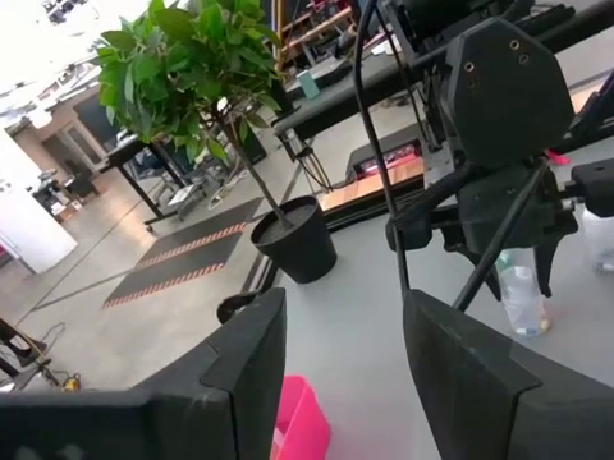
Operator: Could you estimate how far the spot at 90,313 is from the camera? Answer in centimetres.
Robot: 344.8 centimetres.
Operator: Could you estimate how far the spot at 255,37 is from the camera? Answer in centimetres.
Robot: 46.5 centimetres.
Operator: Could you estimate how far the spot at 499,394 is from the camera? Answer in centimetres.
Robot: 6.1 centimetres.
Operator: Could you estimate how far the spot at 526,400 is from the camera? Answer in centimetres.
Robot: 5.6 centimetres.
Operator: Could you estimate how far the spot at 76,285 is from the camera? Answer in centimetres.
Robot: 418.9 centimetres.
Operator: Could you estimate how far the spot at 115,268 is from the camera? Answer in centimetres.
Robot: 408.6 centimetres.
